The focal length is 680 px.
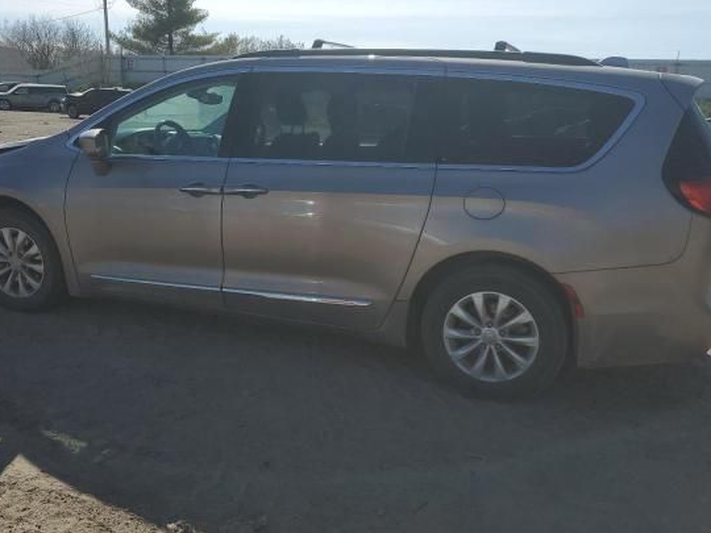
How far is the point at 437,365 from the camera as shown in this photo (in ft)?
12.9

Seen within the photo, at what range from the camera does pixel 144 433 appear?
11.1ft

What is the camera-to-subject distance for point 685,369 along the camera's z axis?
4418mm

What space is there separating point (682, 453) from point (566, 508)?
0.87 meters

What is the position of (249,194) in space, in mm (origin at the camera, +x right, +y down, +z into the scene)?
(-647, -442, 4115)

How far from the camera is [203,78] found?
4420mm

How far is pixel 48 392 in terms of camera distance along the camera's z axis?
12.3 ft

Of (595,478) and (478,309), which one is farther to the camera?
(478,309)

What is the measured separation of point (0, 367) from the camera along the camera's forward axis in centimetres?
406

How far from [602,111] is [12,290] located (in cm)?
415

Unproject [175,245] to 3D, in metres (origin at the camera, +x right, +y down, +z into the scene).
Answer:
(-1.17, -0.14, 4.38)

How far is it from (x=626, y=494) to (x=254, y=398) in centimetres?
194

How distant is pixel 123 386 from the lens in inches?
152

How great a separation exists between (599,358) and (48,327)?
11.9ft

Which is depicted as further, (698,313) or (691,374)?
(691,374)

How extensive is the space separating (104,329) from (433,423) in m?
2.46

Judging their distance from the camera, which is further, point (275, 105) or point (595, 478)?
point (275, 105)

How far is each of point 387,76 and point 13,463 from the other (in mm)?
2854

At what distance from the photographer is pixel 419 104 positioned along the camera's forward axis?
3.95 meters

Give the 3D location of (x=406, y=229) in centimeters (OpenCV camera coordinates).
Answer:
(29, -21, 383)

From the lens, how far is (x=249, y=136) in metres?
4.25
